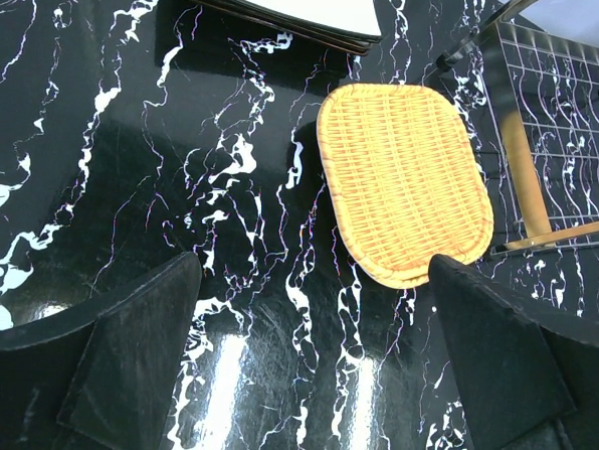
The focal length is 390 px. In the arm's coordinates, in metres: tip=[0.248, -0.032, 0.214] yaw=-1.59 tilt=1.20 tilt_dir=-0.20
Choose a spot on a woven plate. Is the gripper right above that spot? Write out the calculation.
Woven plate: pixel (405, 183)
Going straight down, the gripper lands at: (217, 298)
Gap right in the image ≈ 0.182 m
Gap up in the image ≈ 0.127 m
Image right, in the arm's axes = (cos(yaw), sin(yaw)) = (cos(-1.59), sin(-1.59)) = (-0.019, -1.000)
Image up, in the arm's axes = (-sin(yaw), cos(yaw)) = (1.000, -0.019)
Move = gap right × image right + gap up × image up = 0.182 × (-0.019, -1.000) + 0.127 × (1.000, -0.019) = (0.124, -0.184) m
Goal = tip + move = (0.248, -0.032) + (0.124, -0.184) = (0.372, -0.216) m
Length of the move = √(0.124² + (-0.184)²) = 0.222 m
Lined up (within 0.02 m)? 0.222 ≥ 0.02, so no
